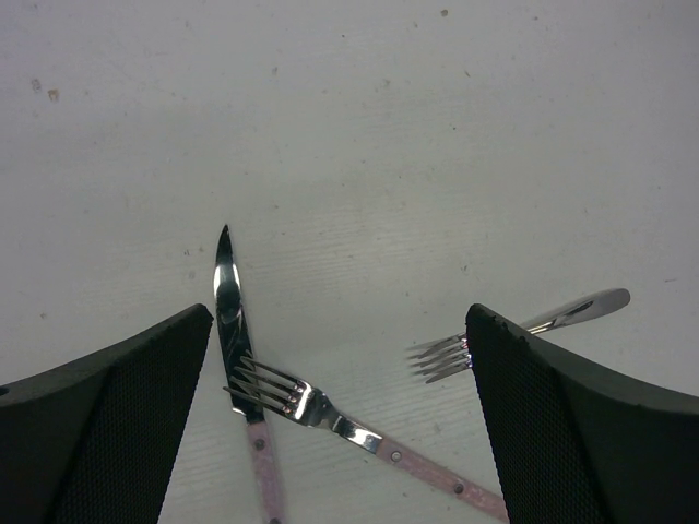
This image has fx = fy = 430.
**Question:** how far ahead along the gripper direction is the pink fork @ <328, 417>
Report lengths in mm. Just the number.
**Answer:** 23

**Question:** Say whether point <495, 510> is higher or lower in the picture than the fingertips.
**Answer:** lower

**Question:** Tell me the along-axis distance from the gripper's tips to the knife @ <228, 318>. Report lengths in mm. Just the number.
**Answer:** 67

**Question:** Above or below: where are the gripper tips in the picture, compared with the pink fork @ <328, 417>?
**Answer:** above

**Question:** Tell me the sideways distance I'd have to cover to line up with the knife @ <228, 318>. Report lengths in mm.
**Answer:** left 68

